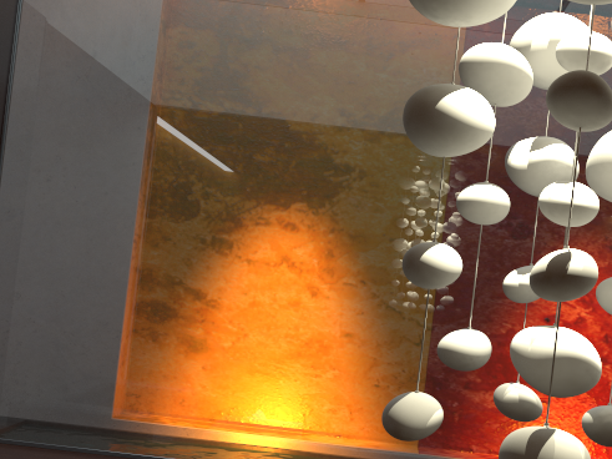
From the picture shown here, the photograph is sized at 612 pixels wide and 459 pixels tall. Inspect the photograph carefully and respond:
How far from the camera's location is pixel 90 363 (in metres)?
6.09

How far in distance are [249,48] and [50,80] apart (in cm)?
110

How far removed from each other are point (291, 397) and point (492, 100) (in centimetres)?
456

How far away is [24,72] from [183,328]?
5.38 ft

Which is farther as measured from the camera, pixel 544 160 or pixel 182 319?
pixel 182 319

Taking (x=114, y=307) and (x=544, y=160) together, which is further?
(x=114, y=307)

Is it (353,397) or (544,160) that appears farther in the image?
(353,397)

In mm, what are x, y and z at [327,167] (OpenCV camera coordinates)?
(118, -335, 6049)

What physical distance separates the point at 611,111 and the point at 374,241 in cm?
481

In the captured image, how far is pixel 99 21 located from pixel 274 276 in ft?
5.53

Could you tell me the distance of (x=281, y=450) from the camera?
236 inches

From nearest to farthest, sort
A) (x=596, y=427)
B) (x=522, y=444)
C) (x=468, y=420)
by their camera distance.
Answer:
1. (x=522, y=444)
2. (x=596, y=427)
3. (x=468, y=420)

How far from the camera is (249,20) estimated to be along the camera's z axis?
6118 millimetres

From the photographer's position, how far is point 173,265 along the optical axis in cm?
608

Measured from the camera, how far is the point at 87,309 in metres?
6.11

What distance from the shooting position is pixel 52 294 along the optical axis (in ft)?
20.1

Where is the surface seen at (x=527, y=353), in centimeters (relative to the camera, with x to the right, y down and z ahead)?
(29, 16, 140)

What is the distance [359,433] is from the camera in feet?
19.6

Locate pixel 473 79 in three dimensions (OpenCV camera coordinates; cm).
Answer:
(24, -21, 157)

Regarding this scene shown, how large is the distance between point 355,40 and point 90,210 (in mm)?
1713

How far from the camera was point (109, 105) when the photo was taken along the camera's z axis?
615 centimetres

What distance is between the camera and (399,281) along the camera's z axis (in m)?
5.99

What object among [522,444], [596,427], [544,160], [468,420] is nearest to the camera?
[522,444]
